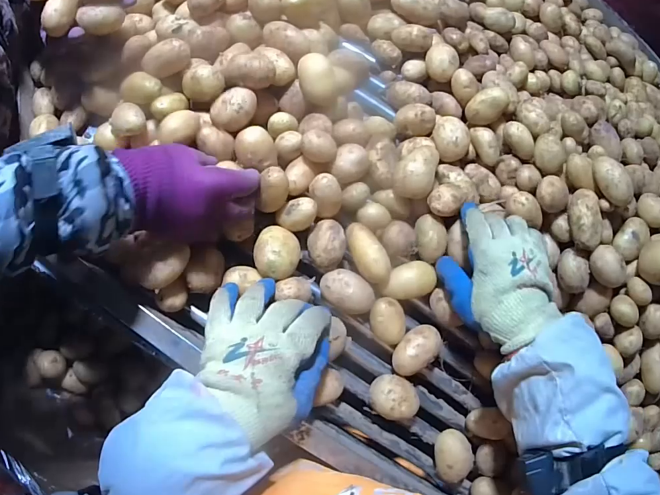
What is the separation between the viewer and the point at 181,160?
0.324m

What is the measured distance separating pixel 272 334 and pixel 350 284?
0.383 ft

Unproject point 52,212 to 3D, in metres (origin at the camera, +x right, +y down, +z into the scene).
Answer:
(-0.199, -0.031, 0.245)

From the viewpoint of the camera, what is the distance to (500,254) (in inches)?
14.38

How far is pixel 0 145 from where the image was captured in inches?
13.60

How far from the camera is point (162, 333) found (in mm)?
363

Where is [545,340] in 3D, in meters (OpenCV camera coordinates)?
(0.188, 0.073, 0.309)

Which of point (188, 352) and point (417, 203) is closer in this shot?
point (188, 352)

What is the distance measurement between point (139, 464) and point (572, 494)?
1.182 feet

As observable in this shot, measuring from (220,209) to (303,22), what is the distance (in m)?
0.282

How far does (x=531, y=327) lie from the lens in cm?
33.4

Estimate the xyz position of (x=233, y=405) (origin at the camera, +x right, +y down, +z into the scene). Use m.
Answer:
(-0.073, 0.122, 0.290)

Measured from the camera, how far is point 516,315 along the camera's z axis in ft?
1.138

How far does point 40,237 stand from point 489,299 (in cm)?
38.5

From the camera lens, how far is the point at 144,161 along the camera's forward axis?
0.301 m

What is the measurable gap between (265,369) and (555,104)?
0.529 metres

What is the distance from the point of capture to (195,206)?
33.0 cm

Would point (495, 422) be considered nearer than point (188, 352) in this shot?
No

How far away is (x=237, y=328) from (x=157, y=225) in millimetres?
114

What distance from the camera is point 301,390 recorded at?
0.329 m
